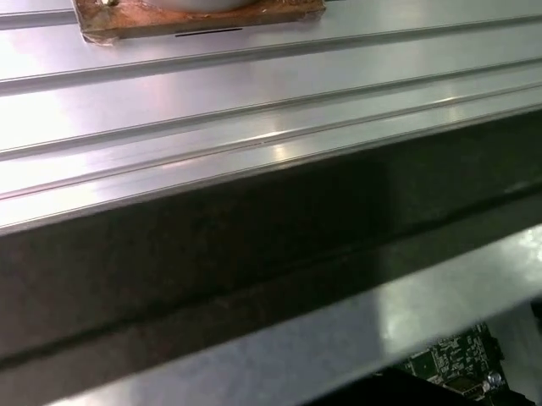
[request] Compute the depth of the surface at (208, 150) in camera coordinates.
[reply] Depth: 20.6 cm.
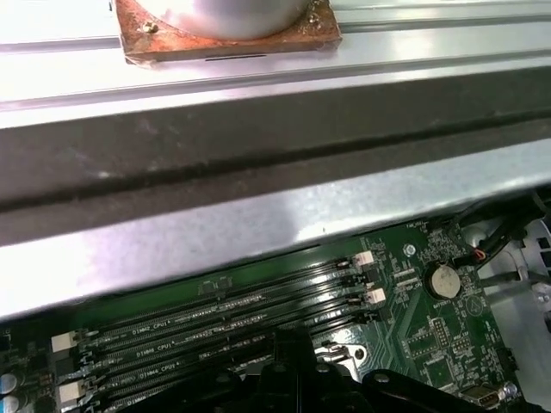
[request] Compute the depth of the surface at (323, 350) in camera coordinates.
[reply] Depth: 18.2 cm.
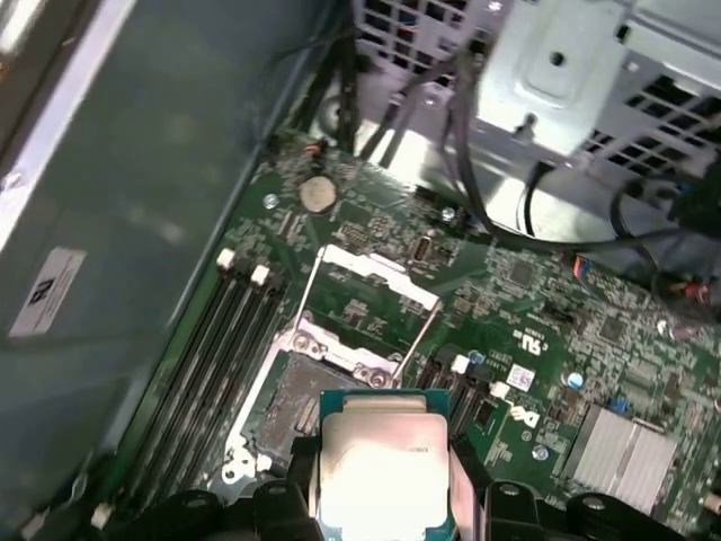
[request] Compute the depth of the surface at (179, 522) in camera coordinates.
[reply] Depth: 9.4 cm.
